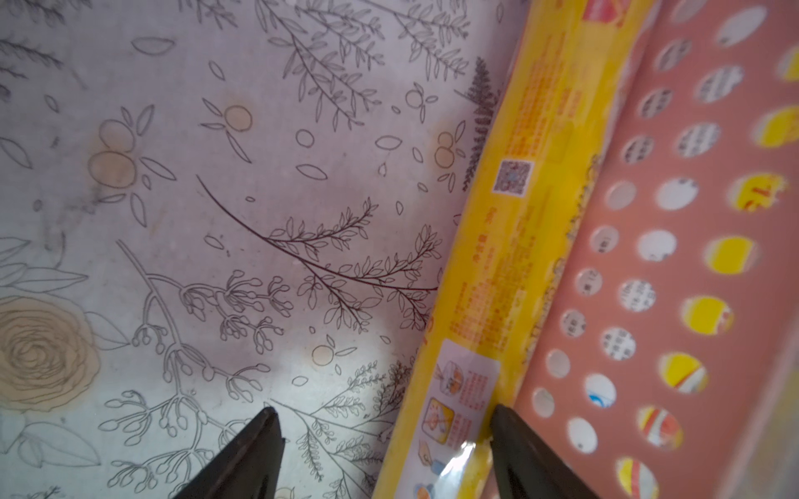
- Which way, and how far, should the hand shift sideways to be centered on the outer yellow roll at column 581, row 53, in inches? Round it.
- 2 inches to the right
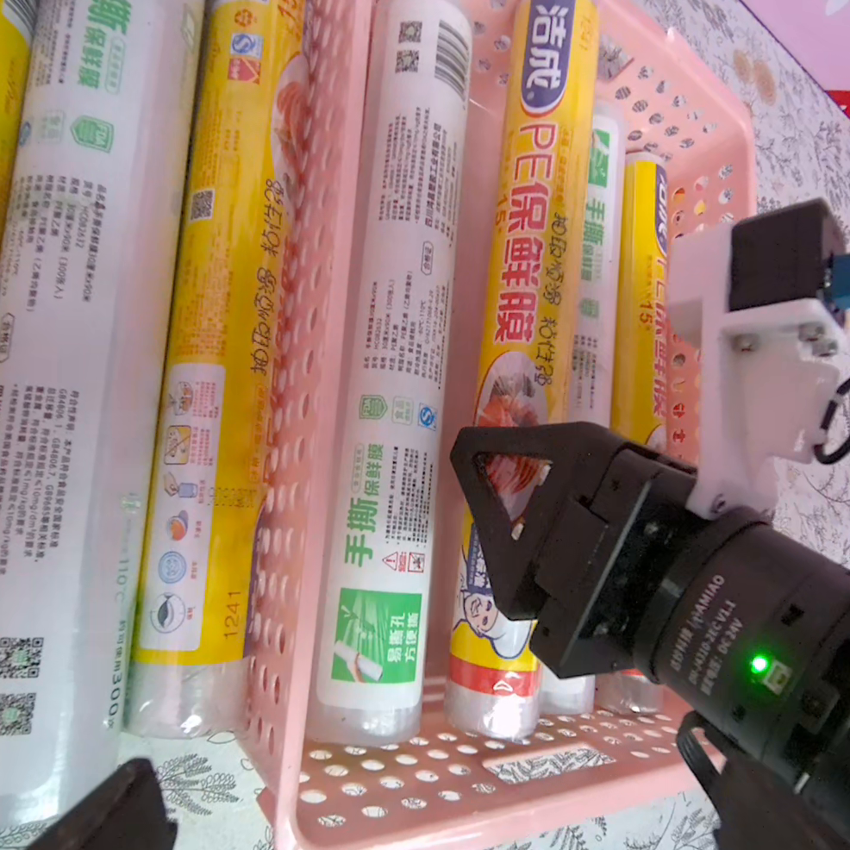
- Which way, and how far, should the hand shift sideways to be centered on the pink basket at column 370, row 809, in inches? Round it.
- 1 inch to the left
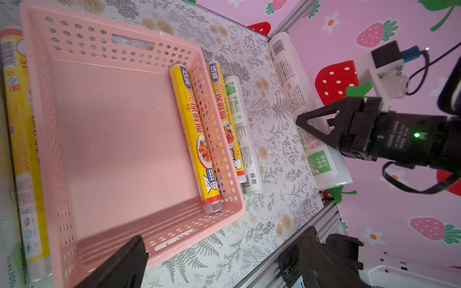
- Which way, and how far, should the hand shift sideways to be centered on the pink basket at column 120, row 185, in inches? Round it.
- 7 inches to the left
